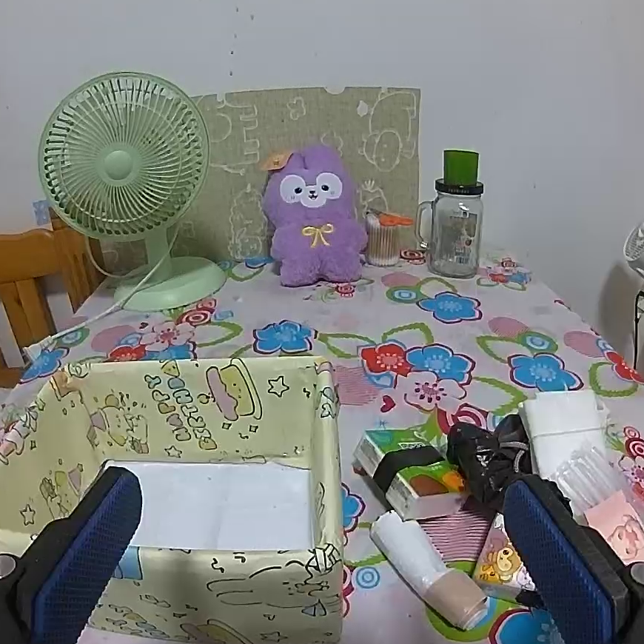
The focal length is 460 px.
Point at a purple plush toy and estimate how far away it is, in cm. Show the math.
Location: (316, 215)
Edge pixels: (269, 222), (358, 209)
Apparent size = √((358 − 269)² + (222 − 209)²) = 90 px
Real size ≈ 13.2 cm
Depth = focal length × real size ÷ apparent size = 460 × 13.2 ÷ 90 = 67.5 cm
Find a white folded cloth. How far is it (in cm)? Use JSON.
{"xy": [564, 423], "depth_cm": 28.5}
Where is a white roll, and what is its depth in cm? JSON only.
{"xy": [423, 563], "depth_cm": 24.0}
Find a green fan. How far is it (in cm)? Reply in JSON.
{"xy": [127, 182], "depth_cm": 47.0}
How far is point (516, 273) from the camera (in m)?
0.66
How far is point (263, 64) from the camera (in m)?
0.61
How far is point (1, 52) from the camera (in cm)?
52.3
